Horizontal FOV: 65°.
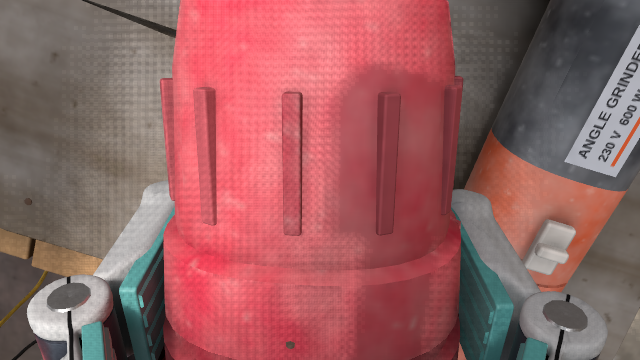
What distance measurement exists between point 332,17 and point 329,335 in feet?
0.17

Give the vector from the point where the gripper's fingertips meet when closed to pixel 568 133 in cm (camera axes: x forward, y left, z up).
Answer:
(4.6, -8.9, 3.3)

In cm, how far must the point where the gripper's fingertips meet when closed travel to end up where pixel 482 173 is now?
10.5

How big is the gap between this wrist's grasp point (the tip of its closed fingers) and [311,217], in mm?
51

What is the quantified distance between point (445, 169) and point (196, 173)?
0.147 feet

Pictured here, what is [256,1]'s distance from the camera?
79 mm

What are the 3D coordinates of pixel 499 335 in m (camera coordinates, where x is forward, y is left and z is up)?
(0.102, -0.036, -0.031)

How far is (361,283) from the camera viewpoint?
86 mm

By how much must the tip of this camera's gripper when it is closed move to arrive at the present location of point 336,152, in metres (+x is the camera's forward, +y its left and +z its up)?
(-0.053, -0.003, 0.021)

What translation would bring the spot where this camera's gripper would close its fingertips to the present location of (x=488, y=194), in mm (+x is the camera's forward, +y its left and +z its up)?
(71, -69, 10)

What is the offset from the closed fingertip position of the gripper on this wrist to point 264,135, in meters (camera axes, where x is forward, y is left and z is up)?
(-0.053, 0.009, 0.024)

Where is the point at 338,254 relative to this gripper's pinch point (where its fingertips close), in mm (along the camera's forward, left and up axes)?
(-49, -4, 4)

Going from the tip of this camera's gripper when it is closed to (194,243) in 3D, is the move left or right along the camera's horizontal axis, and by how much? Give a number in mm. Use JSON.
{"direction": "left", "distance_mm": 23}

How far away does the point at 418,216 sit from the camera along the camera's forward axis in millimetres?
89

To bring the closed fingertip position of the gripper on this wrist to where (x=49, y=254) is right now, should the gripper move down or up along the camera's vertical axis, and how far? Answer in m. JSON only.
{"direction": "down", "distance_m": 0.027}

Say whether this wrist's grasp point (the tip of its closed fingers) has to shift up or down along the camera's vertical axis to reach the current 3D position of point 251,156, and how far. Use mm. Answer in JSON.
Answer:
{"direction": "up", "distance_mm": 20}

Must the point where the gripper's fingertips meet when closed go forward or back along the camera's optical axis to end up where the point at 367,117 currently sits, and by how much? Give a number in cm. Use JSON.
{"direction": "back", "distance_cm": 5.4}

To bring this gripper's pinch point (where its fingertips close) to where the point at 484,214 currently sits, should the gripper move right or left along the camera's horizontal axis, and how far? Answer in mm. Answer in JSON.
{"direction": "right", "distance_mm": 41}

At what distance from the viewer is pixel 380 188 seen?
0.273 ft

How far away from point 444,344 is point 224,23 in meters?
0.08
